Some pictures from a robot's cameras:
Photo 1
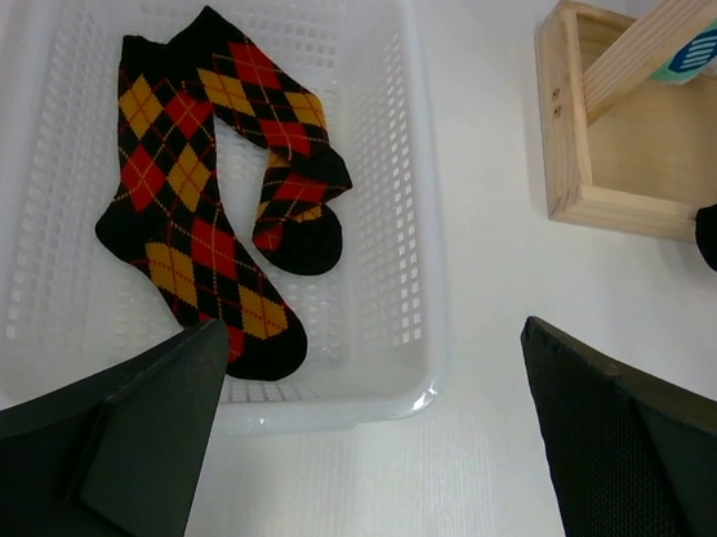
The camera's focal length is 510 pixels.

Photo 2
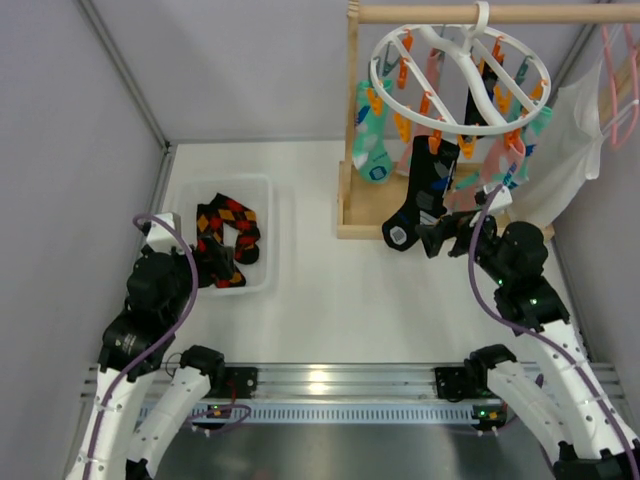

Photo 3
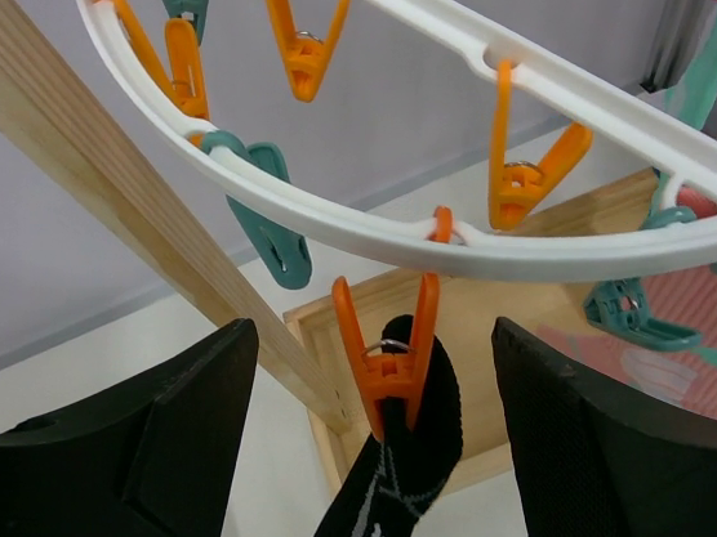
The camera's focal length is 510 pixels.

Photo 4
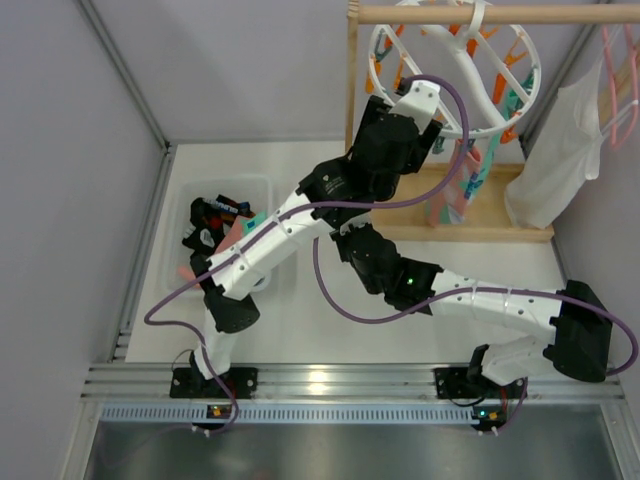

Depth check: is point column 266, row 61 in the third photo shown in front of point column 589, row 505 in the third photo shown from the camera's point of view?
No.
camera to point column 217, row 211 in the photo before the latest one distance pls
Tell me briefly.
Maybe 65 centimetres.
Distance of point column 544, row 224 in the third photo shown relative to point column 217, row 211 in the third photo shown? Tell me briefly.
Around 41 centimetres.
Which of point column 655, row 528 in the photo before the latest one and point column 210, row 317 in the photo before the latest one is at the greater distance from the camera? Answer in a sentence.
Point column 210, row 317 in the photo before the latest one is the farther one.
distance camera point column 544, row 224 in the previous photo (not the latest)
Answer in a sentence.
The camera is 58 centimetres from point column 544, row 224 in the previous photo (not the latest).
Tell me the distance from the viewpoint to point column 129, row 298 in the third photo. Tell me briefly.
Roughly 72 centimetres from the viewpoint.
